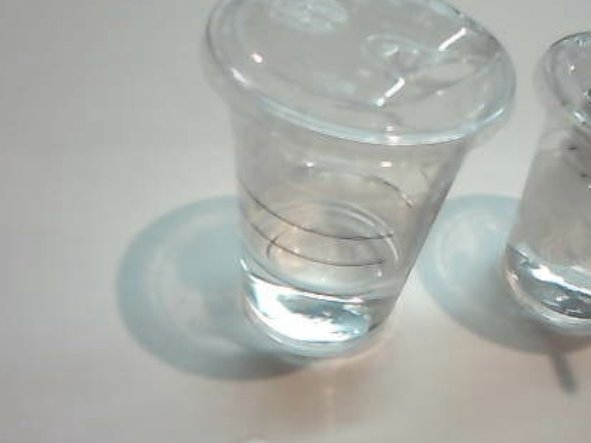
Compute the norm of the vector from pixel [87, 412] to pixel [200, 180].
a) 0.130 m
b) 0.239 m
a
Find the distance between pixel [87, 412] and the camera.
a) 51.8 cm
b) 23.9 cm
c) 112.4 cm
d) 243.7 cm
b
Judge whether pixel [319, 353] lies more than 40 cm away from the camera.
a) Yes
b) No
b
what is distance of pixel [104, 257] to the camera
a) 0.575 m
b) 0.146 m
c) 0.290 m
c
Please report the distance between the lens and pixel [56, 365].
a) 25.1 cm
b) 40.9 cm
a
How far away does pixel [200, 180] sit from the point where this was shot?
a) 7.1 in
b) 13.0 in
b
